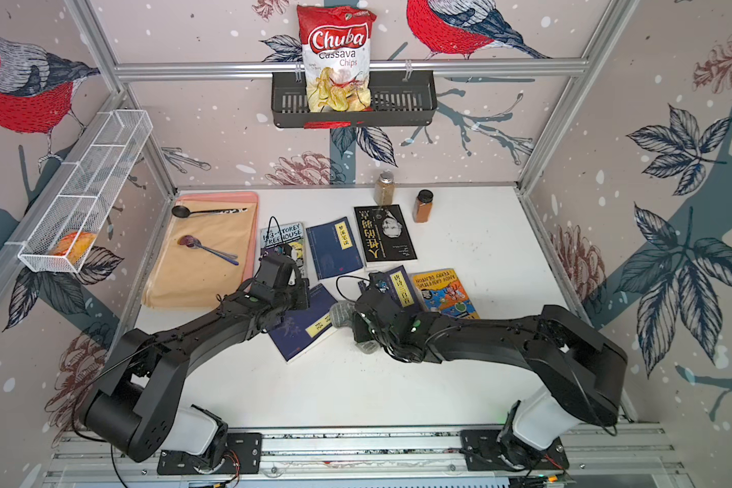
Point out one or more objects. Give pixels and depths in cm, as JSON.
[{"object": "black Chinese paperback book", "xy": [385, 236], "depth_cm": 108.5}, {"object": "black spoon", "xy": [180, 211], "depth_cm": 115.6}, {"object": "glass jar brown spice", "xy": [385, 184], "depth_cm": 112.0}, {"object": "orange packet in shelf", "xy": [74, 246], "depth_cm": 65.6}, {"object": "glass jar orange spice", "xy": [422, 206], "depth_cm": 108.4}, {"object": "purple spoon", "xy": [188, 240], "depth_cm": 108.5}]
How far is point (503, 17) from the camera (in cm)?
88.9
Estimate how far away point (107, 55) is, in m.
0.902
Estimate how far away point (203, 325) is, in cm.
54.6
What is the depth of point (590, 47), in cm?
91.5
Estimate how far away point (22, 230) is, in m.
0.660
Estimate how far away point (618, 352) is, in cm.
47.6
